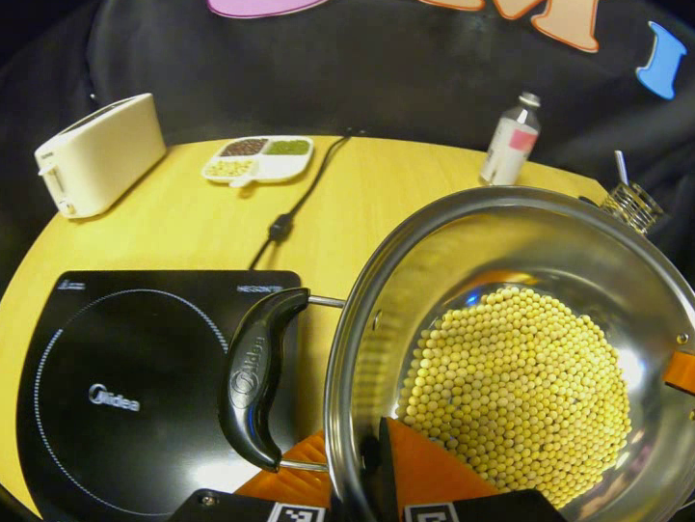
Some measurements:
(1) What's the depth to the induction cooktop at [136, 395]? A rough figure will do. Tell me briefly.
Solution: Approximately 15 cm.
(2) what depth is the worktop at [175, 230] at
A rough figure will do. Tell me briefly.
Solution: Looks like 31 cm.
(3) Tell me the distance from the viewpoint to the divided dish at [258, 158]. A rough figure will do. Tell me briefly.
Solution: Maybe 41 cm.
